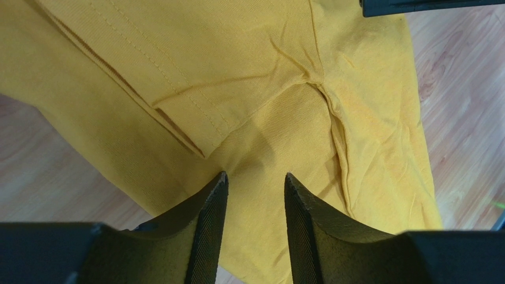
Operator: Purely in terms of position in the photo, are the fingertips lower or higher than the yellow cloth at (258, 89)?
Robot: lower
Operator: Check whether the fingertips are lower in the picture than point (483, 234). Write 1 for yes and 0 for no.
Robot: 0
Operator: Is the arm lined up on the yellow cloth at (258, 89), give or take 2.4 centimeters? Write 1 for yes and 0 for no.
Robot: 0
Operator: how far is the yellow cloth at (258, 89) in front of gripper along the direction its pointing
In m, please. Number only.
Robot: 0.036
